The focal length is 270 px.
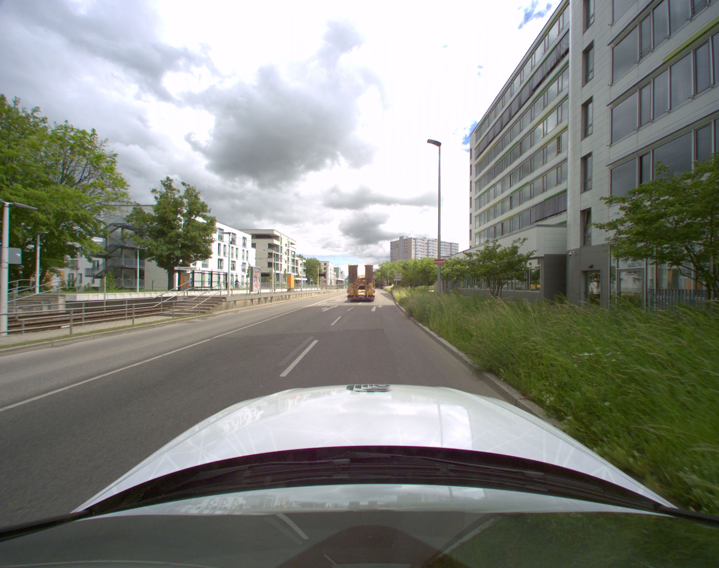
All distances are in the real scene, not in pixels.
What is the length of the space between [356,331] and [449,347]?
3792mm

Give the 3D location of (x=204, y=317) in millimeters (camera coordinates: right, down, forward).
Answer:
(-7954, 1724, 13370)

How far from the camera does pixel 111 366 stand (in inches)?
208

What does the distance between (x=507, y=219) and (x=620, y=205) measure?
123 feet

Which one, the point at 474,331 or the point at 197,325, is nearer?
the point at 474,331

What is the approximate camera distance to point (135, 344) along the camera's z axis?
7.34 m

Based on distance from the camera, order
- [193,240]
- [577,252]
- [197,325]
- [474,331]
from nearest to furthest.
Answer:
1. [474,331]
2. [197,325]
3. [577,252]
4. [193,240]

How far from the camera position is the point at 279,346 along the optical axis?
22.6 ft

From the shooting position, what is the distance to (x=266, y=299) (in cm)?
2221

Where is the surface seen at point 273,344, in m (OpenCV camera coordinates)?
(-2.39, 1.61, 7.08)

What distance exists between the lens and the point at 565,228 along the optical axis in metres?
20.1

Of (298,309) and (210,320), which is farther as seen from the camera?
(298,309)

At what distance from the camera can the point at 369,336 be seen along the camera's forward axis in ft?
26.7

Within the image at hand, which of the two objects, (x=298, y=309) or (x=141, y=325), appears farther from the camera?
(x=298, y=309)

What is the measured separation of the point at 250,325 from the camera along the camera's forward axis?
423 inches

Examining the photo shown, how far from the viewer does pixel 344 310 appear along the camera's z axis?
54.4 feet

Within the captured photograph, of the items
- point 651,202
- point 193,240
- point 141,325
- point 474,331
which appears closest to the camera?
point 474,331

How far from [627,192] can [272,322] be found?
12015 millimetres

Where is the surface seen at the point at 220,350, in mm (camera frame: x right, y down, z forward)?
(-3451, 1615, 6466)

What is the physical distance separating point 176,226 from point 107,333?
27199 mm

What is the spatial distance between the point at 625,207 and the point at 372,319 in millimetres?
9006

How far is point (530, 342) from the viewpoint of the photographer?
3.72m

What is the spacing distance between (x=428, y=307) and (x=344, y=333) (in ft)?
11.8
